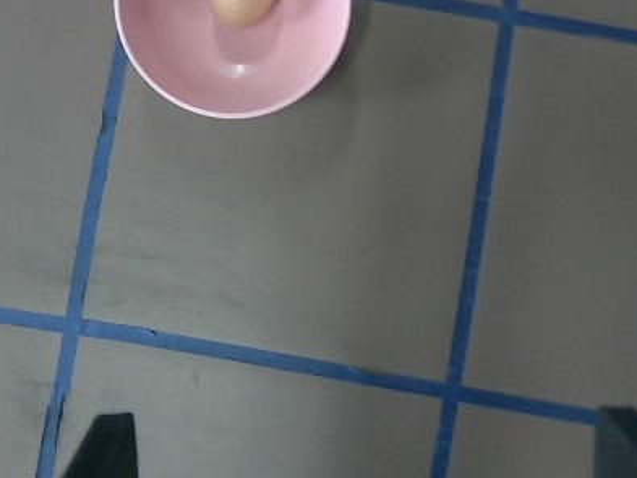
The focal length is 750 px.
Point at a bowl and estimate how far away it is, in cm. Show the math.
Pixel: (219, 70)
Edges: (115, 0), (350, 0)
Size in pixels = 350 - 115 = 235 px
True size ≈ 13.6 cm
Distance from the camera = focal length · true size / size in pixels = 750 · 13.6 / 235 = 43.4 cm
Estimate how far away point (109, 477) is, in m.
0.126
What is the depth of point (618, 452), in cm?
13.4
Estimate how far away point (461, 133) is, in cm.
47.8
